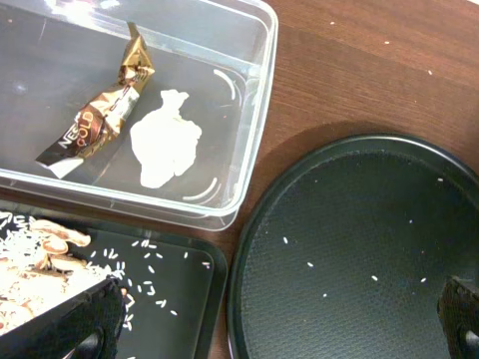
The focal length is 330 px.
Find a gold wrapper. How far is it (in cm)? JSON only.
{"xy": [104, 110], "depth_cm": 29.5}
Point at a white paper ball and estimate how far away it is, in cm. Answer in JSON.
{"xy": [167, 140], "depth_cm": 29.2}
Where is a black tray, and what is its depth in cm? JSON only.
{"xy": [180, 293], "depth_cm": 30.8}
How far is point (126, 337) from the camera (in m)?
0.290
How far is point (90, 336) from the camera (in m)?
0.079
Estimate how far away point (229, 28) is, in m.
0.308
